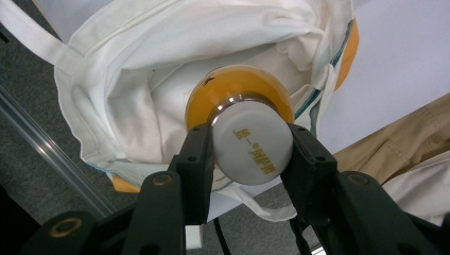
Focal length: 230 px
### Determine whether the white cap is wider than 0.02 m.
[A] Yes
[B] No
A

